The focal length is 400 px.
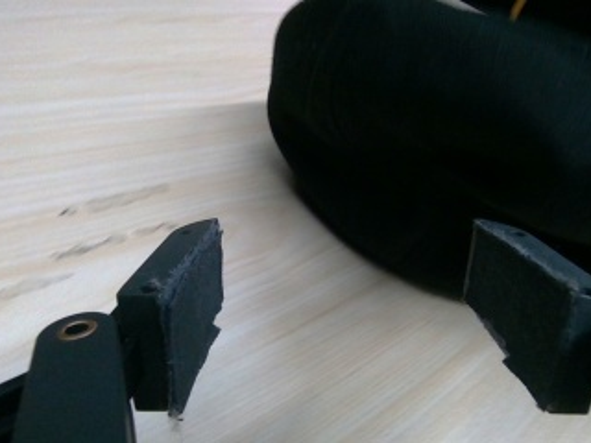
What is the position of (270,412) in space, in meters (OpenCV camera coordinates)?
(-0.009, 0.070, 0.147)

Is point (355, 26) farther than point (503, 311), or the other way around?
point (355, 26)

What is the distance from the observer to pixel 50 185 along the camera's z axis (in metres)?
0.20

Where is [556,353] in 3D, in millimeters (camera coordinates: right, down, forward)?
(46, 24, 69)

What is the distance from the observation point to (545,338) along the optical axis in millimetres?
72

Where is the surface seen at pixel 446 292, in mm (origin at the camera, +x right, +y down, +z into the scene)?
(80, 38, 209)

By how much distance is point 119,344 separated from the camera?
2.52 inches

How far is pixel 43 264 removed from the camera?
0.17m

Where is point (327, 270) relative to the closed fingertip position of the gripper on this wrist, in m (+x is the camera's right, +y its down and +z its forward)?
(0.002, 0.017, 0.089)

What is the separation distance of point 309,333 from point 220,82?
0.21 metres

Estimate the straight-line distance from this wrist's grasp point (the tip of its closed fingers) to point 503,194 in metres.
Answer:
0.07

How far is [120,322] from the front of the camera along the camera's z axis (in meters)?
0.07

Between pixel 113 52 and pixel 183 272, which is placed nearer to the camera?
pixel 183 272

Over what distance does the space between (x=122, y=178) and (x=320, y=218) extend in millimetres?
107

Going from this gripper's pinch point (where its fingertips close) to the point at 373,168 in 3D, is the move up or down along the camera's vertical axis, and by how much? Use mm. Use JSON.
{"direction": "up", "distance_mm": 32}

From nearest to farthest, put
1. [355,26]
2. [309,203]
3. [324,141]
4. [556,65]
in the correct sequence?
1. [556,65]
2. [355,26]
3. [324,141]
4. [309,203]

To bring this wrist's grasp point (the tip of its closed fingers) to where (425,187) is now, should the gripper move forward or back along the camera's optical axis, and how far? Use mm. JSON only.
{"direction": "forward", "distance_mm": 58}

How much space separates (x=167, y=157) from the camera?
231mm

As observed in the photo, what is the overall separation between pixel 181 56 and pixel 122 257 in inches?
7.93

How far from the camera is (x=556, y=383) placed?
0.228ft

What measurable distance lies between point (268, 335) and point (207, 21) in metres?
0.32

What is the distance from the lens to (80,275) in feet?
0.55

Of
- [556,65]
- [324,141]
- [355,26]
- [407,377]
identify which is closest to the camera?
[556,65]

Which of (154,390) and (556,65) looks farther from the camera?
(556,65)

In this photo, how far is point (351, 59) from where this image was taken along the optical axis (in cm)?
15.3

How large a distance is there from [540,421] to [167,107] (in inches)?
10.53

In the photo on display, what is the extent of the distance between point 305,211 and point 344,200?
3.1 centimetres
